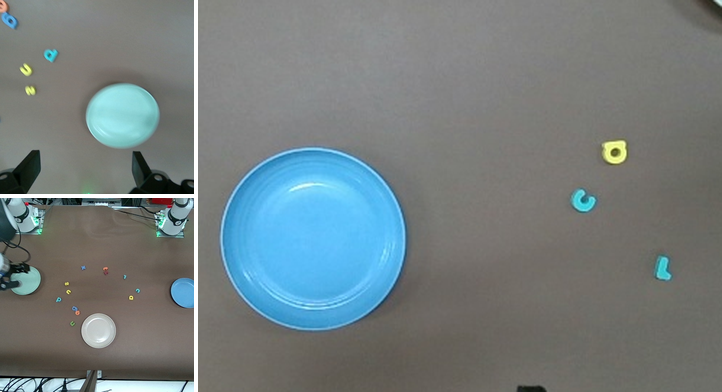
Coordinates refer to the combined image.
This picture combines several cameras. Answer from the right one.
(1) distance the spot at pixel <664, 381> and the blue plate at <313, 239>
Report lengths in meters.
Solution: That's roughly 0.438 meters.
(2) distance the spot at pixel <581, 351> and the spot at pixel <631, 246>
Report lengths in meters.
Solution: That's roughly 0.133 meters.
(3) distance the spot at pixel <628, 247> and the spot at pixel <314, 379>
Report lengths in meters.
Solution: That's roughly 0.386 meters.
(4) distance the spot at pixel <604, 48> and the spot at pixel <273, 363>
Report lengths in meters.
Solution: That's roughly 0.509 meters.
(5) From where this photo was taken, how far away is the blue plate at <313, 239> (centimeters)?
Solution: Its depth is about 60.4 centimeters.
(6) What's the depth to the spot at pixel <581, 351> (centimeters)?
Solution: The spot at pixel <581, 351> sits about 66.8 centimeters away.
